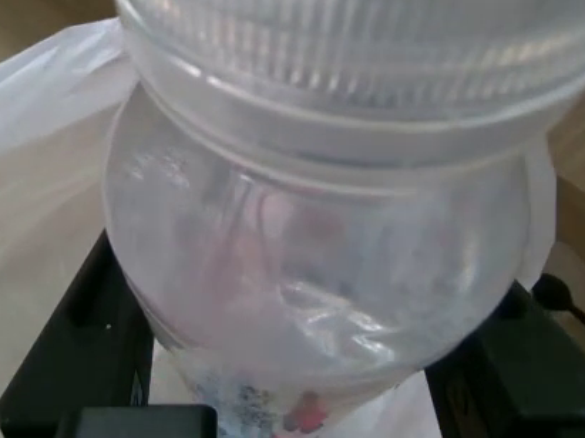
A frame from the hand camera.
Q: Find the depth of the surface at (26, 47).
[1] 27.7 centimeters
[2] 56.8 centimeters
[3] 238.7 centimeters
[4] 116.4 centimeters
A: [1] 27.7 centimeters
Q: How far from the camera would you say the surface at (78, 138) is?
[1] 40.2 centimeters
[2] 24.5 centimeters
A: [2] 24.5 centimeters
Q: Give me the depth of the surface at (22, 144).
[1] 24.3 centimeters
[2] 104.5 centimeters
[3] 50.4 centimeters
[4] 216.8 centimeters
A: [1] 24.3 centimeters
Q: Could you work out the distance between the surface at (80, 236) and the surface at (22, 144)?
[1] 2.8 centimeters
[2] 7.1 centimeters
[3] 4.5 centimeters
A: [2] 7.1 centimeters
Q: Quick one: depth of the surface at (80, 236)?
[1] 33.9 centimeters
[2] 14.6 centimeters
[3] 22.2 centimeters
A: [3] 22.2 centimeters
